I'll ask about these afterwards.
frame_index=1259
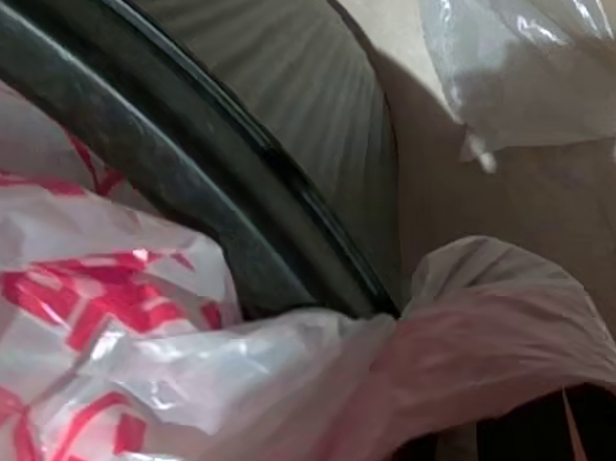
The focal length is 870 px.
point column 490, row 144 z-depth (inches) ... 14.7
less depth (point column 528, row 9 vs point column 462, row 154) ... point column 528, row 9
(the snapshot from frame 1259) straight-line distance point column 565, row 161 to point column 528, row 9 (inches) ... 2.9
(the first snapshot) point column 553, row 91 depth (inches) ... 13.8
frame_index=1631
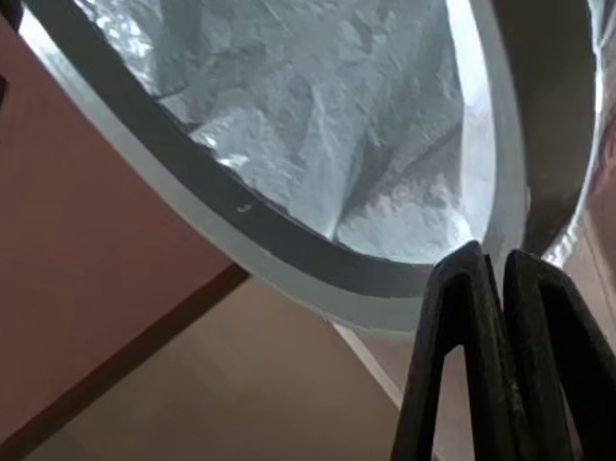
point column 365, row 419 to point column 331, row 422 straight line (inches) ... 2.5
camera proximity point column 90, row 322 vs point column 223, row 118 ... point column 223, row 118
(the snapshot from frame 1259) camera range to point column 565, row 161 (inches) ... 14.8
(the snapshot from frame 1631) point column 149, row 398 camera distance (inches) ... 46.9
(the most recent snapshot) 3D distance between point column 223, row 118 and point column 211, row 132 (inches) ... 0.3
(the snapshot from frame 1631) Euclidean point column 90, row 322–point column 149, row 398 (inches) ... 16.4
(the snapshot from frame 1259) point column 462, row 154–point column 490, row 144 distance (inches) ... 0.6
